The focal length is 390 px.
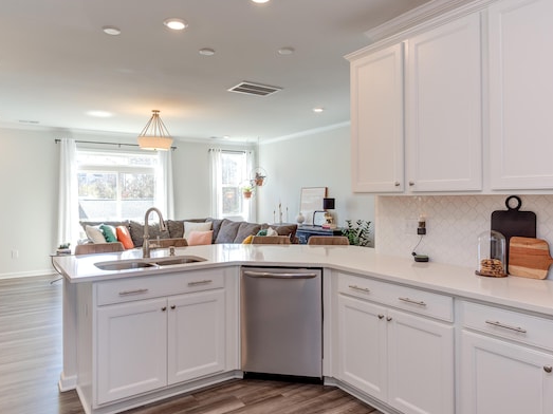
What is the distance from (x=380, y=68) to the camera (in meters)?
2.65

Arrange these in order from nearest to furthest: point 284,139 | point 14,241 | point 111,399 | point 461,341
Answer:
point 461,341, point 111,399, point 14,241, point 284,139

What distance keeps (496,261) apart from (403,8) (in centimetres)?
172

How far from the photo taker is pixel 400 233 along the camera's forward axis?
2979 millimetres

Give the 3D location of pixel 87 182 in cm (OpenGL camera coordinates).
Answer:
(-349, 46, -732)

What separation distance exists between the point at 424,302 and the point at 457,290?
0.22 m

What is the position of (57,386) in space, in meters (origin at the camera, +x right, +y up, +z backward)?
(-1.54, -1.26, -2.82)

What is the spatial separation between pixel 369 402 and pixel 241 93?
3.52 meters

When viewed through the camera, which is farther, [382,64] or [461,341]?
[382,64]

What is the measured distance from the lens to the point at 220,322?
2789mm

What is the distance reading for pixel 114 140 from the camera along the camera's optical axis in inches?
296

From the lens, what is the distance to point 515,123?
1.97m

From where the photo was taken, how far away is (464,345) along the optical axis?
1893 millimetres

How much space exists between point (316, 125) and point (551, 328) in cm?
567

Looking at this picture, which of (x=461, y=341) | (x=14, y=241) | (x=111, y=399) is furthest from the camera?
(x=14, y=241)

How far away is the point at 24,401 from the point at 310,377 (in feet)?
6.17

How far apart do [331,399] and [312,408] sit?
0.16m

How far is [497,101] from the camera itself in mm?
2037

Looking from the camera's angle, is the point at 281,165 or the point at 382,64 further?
the point at 281,165

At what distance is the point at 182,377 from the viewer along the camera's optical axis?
263cm

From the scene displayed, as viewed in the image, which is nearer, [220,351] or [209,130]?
[220,351]

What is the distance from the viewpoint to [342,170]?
6824 millimetres

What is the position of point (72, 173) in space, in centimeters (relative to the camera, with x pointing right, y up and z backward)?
(-360, 59, -700)
